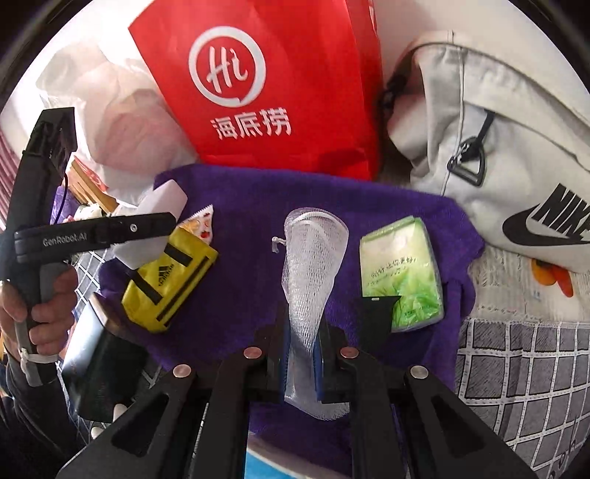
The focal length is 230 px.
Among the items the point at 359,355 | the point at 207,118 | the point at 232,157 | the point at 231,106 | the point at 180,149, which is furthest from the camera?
the point at 180,149

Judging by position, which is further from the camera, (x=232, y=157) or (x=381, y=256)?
(x=232, y=157)

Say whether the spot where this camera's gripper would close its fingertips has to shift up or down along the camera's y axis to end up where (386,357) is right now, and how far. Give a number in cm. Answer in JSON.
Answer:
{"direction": "down", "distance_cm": 3.6}

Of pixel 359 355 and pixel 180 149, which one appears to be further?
pixel 180 149

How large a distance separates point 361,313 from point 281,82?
18.2cm

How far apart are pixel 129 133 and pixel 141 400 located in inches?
12.44

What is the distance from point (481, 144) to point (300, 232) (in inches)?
6.04

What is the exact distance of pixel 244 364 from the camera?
6.9 centimetres

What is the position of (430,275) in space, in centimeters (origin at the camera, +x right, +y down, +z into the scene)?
(8.1, 1.5, 12.5)

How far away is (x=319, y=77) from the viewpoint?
13.3 centimetres

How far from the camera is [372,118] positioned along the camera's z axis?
0.554 ft

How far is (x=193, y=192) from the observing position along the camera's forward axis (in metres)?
0.273

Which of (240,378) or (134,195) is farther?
(134,195)

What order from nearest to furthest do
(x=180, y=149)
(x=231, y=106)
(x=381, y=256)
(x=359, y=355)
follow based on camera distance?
(x=359, y=355) < (x=381, y=256) < (x=231, y=106) < (x=180, y=149)

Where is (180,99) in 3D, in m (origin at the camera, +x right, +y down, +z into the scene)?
(-0.132, -0.169, 0.185)

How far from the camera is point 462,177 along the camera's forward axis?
0.459 ft

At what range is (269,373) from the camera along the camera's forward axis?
69mm

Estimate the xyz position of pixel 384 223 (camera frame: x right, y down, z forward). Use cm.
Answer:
(7.3, -2.4, 18.7)

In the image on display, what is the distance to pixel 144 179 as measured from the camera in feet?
0.844

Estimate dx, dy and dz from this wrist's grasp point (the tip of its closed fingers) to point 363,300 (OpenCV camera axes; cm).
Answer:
(4.0, -0.5, 1.2)

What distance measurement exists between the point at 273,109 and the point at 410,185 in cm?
16.0

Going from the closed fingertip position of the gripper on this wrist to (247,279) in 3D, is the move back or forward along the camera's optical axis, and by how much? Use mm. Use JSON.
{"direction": "forward", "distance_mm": 68}

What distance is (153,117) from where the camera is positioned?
0.231 metres

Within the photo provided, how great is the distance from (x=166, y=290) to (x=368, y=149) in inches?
8.78

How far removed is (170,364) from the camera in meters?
0.133

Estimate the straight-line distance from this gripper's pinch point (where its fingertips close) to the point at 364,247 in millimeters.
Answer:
74

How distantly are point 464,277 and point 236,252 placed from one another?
0.644 ft
